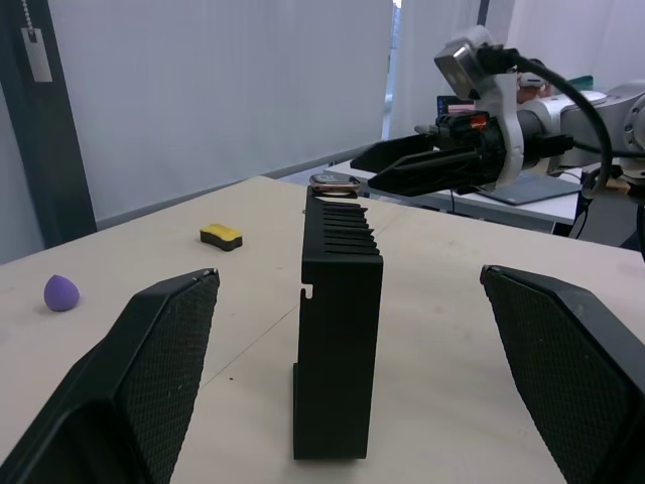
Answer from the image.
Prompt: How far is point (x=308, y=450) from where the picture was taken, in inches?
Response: approximately 10.8 inches

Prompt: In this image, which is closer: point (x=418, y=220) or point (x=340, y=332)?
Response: point (x=340, y=332)

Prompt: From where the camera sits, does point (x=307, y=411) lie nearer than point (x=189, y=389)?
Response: no

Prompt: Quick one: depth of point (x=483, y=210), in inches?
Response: approximately 39.5 inches

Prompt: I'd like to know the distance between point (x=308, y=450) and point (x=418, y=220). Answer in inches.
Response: approximately 22.3 inches

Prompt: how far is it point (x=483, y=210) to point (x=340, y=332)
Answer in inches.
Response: approximately 34.4 inches

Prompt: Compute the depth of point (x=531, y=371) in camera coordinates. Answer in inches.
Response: approximately 3.1 inches

